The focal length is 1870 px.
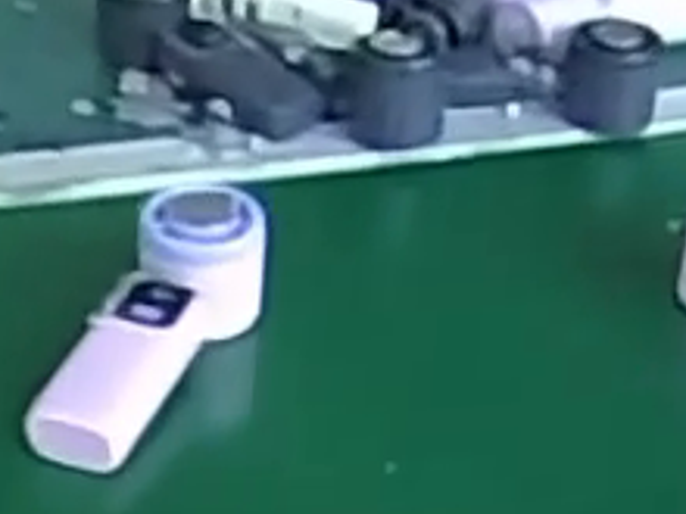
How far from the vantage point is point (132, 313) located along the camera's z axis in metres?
0.83

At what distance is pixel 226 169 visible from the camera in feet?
3.37

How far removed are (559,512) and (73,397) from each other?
0.745 feet

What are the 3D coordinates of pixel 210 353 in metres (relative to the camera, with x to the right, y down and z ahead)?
(-0.061, 0.044, 0.857)

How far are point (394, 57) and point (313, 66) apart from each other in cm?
5.8

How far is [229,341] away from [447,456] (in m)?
0.11

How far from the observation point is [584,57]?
1.10 metres

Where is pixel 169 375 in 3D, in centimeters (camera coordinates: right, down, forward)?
(-7.5, 5.1, 81.0)

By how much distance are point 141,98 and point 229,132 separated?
5.6cm

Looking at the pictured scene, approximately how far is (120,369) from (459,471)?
163 millimetres

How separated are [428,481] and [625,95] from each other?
0.37 m

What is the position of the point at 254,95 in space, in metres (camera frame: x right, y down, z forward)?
(-0.050, -0.092, 1.065)

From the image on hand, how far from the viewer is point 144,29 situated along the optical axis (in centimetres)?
108.0

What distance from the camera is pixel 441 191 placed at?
3.439 ft

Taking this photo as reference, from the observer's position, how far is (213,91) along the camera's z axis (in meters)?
1.07

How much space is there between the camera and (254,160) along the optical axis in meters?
1.03

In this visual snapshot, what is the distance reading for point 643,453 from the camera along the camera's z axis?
866 millimetres

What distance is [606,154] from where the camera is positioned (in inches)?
43.32
